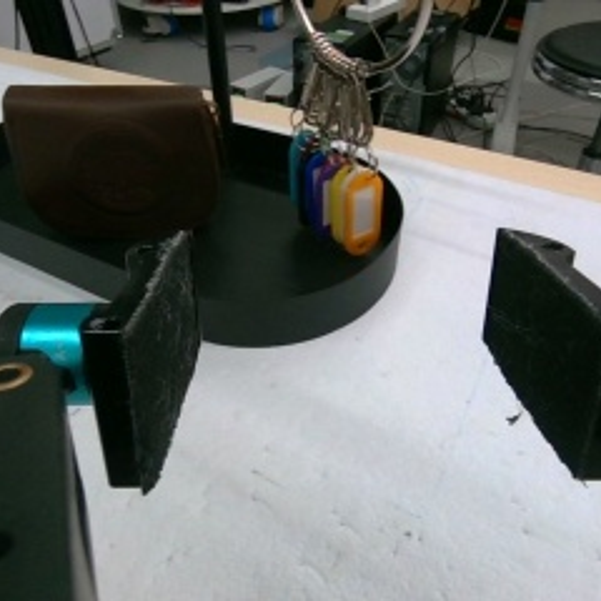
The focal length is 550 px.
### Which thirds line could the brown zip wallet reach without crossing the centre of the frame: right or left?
Left.

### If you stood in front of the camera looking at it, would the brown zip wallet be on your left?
No.

